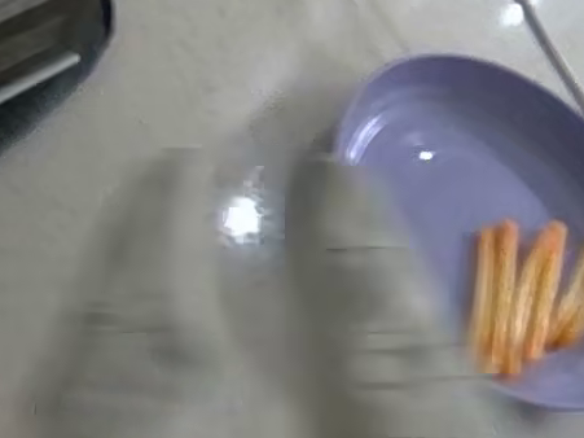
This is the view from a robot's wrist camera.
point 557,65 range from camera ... 56.9 centimeters
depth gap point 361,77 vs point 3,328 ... 16.4 centimeters
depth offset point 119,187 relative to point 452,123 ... -11.1 centimeters
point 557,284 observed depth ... 46.2 centimeters
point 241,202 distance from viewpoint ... 41.3 centimeters
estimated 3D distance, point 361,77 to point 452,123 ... 5.8 centimeters
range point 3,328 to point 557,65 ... 40.1 centimeters
